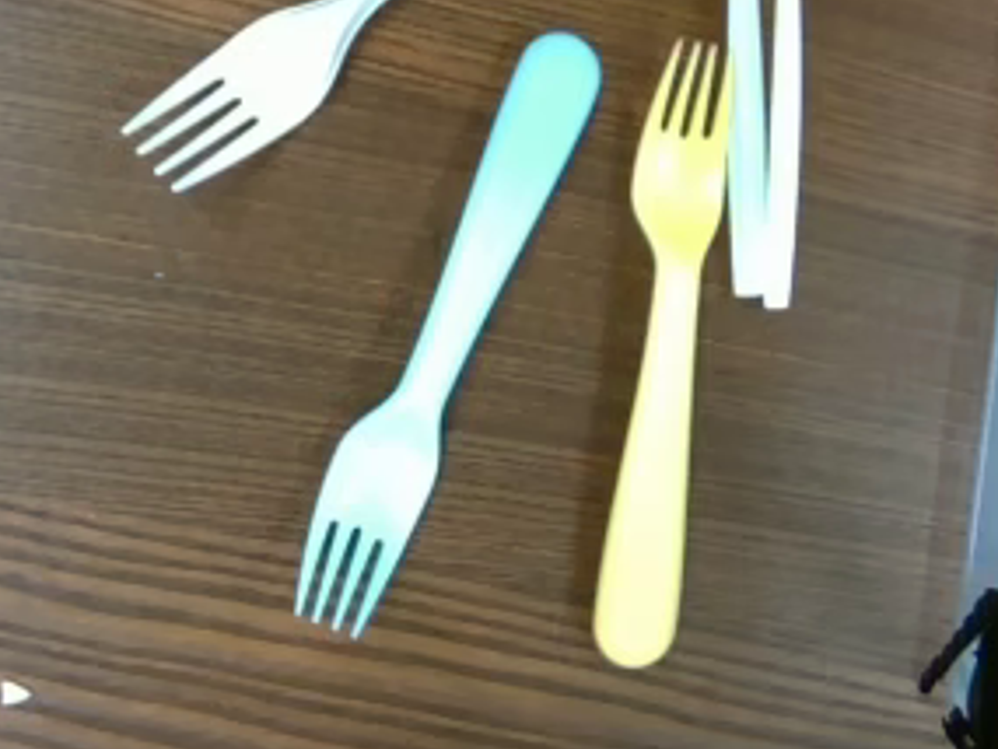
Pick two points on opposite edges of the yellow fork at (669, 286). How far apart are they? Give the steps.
Actual size ~ 16.3 cm
Opposite edges: (635, 667), (691, 43)
Apparent size = sqrt((691 - 635)**2 + (667 - 43)**2) = 627 px
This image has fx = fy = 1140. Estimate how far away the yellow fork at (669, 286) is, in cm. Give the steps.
Depth = focal length * actual size / apparent size = 1140 * 16.3 / 627 = 29.6 cm
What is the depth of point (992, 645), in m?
0.09
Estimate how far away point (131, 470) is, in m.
0.27
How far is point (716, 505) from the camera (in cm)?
29.8
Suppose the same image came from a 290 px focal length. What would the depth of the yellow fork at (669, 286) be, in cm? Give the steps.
Depth = focal length * actual size / apparent size = 290 * 16.3 / 627 = 7.5 cm
